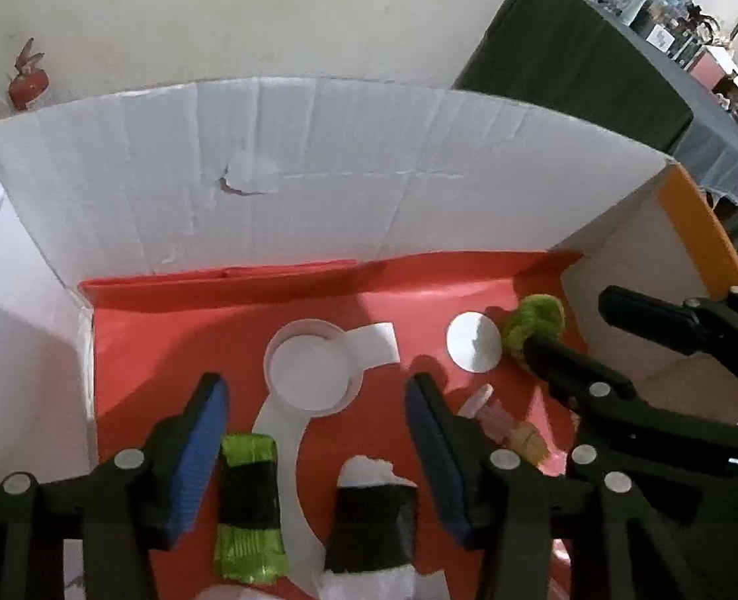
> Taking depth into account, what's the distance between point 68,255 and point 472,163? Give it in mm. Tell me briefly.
Roughly 149 mm.
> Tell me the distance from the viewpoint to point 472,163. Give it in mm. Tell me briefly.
137 mm from the camera.
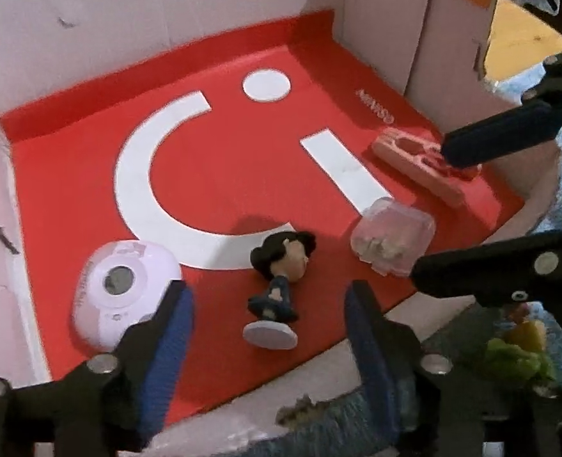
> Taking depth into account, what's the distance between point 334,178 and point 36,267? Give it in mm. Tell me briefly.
Roughly 168 mm.
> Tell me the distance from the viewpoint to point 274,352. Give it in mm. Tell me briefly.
158 mm from the camera.
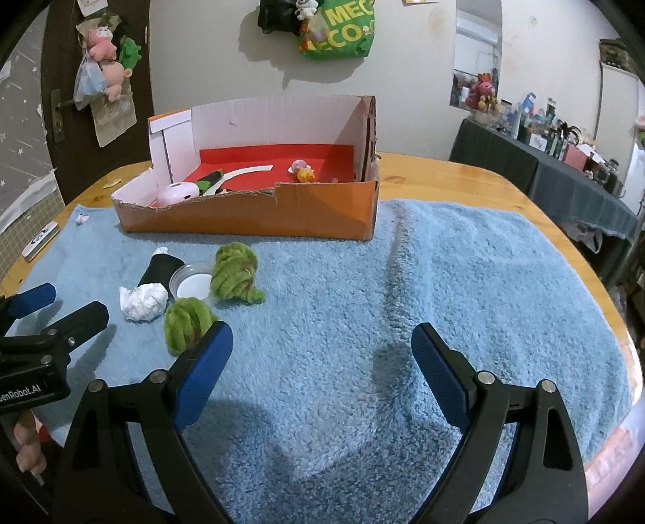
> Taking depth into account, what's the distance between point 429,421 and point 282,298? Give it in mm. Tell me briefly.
Roughly 116 mm.
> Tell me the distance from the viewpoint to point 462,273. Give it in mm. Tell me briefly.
176 mm from the camera.
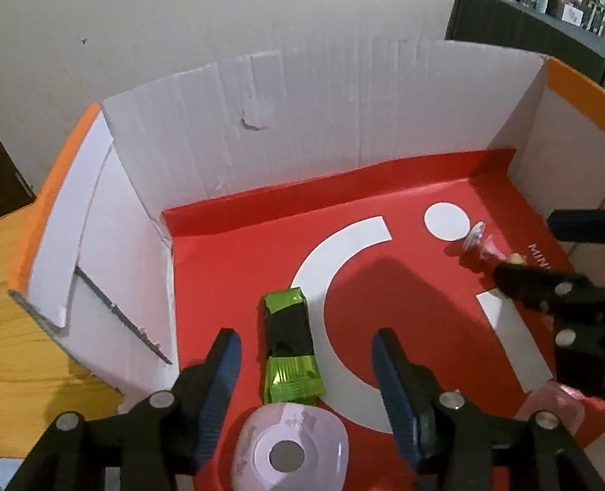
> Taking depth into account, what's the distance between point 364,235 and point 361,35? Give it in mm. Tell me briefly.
Roughly 1110 mm.
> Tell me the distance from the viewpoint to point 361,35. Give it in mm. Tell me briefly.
1022 mm from the camera.
